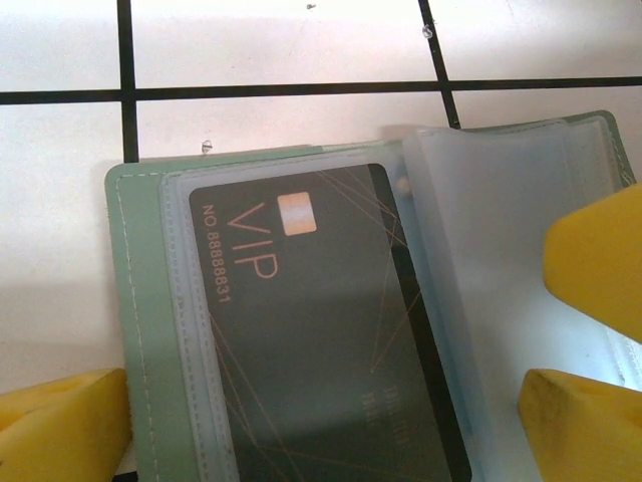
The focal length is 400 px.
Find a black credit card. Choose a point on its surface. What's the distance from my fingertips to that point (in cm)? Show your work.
Where the fingertips would meet: pixel (325, 387), depth ~ 9.4 cm
Black credit card: pixel (335, 389), depth ~ 9.4 cm
Forward = object depth - fingertip depth = 9.4 - 9.4 = 0.0 cm
Right of the fingertips ~ 0.2 cm
Down from the fingertips ~ 0.0 cm
Distance = sqrt(forward**2 + right**2 + down**2) = sqrt(0.0**2 + 0.2**2 + 0.0**2) = 0.2 cm
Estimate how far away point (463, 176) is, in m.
0.113
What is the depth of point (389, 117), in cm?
12.6
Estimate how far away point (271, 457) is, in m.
0.087
